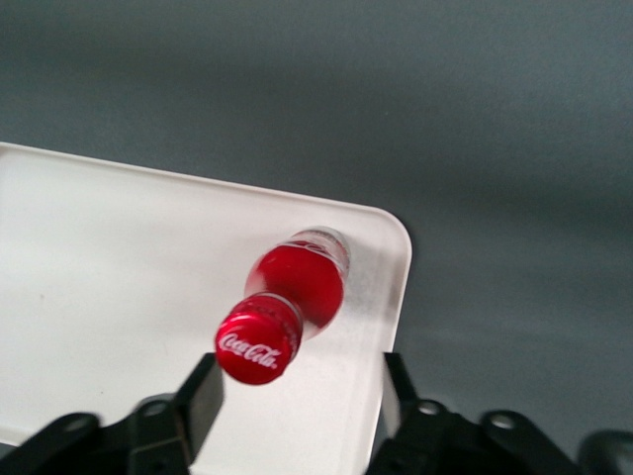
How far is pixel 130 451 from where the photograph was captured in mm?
82

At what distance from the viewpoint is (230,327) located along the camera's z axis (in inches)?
5.30

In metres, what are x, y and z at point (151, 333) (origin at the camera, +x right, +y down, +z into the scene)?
(-0.149, 0.084, 0.333)

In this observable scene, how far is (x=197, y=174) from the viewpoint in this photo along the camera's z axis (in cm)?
32.0

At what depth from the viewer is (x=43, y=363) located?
34.5cm

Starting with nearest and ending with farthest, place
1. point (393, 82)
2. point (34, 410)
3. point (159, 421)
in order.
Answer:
point (159, 421) → point (393, 82) → point (34, 410)

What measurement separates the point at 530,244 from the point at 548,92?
0.390 ft

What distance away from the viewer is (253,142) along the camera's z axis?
0.314 m

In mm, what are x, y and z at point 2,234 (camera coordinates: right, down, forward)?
(-286, -4, 339)

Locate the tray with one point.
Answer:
(119,267)

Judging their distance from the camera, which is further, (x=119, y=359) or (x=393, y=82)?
(x=119, y=359)

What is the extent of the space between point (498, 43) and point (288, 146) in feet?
0.599

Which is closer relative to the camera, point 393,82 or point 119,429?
point 119,429

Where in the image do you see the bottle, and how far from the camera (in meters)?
(287, 307), 0.141 meters

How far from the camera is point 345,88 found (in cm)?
30.5

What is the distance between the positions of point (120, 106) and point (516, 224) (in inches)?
13.46

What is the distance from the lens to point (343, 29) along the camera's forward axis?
0.302 m

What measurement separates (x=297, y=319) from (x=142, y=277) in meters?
0.239

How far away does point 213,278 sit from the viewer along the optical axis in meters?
0.325
